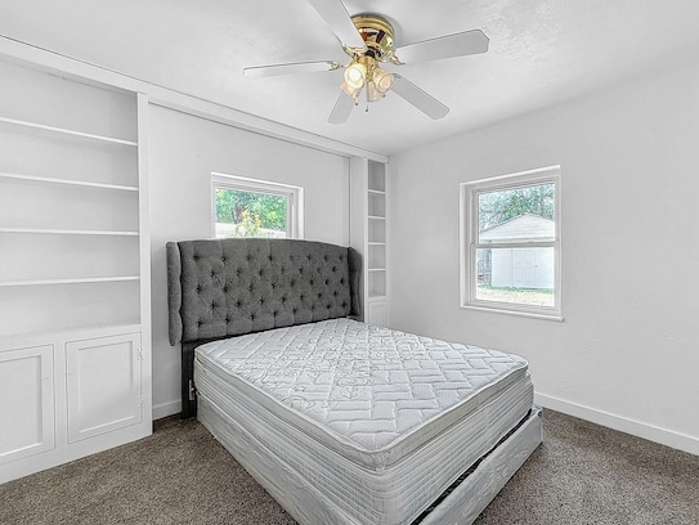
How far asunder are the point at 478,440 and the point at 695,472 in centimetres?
136

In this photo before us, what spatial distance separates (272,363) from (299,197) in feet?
6.08

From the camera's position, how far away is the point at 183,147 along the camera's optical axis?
2825 millimetres

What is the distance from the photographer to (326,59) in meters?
2.06

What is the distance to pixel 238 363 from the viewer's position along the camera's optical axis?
2211 millimetres

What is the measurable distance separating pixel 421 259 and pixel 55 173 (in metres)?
2.92

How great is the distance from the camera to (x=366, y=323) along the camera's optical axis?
3.52 m

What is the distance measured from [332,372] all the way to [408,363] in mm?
435

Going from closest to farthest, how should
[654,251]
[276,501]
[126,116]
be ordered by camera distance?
1. [276,501]
2. [654,251]
3. [126,116]

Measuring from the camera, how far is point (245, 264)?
298 centimetres

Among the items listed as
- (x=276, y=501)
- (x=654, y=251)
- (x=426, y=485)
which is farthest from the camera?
(x=654, y=251)

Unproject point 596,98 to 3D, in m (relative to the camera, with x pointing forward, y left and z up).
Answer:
(2.37, -1.73, 1.14)

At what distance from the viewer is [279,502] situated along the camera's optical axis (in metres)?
1.73

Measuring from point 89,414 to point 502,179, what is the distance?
3381 mm

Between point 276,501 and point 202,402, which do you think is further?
point 202,402

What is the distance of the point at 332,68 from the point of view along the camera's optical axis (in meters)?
1.74

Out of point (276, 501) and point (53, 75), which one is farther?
point (53, 75)

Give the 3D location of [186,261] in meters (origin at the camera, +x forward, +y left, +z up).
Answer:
(2.69, 1.17, 0.01)

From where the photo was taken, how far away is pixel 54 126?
7.75ft

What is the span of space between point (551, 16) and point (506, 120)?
4.41ft

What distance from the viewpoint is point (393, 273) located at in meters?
3.98

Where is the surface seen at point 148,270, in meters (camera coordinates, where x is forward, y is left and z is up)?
(2.48, 1.31, -0.05)
